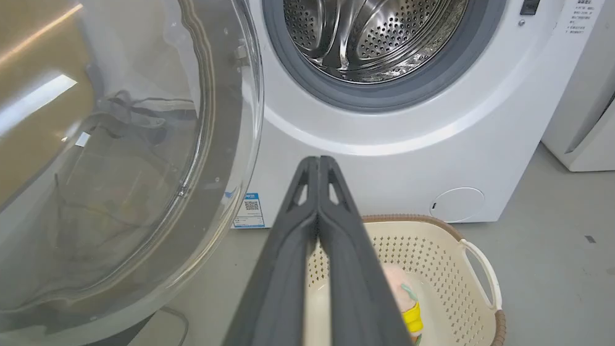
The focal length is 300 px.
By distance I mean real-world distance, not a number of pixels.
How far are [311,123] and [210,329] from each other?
0.407 m

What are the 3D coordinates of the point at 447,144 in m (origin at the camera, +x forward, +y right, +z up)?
(0.521, 0.247, 0.050)

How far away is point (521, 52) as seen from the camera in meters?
0.423

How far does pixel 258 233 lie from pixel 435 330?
15.97 inches

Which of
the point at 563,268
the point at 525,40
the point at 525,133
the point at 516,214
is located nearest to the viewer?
the point at 525,40

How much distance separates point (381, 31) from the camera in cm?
74.4

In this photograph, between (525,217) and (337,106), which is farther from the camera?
(525,217)

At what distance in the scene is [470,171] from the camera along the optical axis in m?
0.562

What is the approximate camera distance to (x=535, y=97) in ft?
1.479

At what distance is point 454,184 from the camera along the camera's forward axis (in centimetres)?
58.6

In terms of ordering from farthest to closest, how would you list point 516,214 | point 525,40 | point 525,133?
1. point 516,214
2. point 525,133
3. point 525,40

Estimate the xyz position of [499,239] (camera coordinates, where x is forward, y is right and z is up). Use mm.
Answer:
(662, 429, -150)

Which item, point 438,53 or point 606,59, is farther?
point 606,59

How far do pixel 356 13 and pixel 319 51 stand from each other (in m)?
0.136

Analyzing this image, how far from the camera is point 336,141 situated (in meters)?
0.541

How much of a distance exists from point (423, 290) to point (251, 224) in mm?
373

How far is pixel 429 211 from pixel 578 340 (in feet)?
1.083

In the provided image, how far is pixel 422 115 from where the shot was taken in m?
0.503

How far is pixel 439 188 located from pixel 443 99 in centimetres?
19.2

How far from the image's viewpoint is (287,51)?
17.40 inches

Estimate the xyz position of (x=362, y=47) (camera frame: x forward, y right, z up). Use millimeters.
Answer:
(784, 148, 338)

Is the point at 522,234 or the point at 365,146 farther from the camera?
the point at 522,234

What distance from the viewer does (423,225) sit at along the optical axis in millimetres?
535
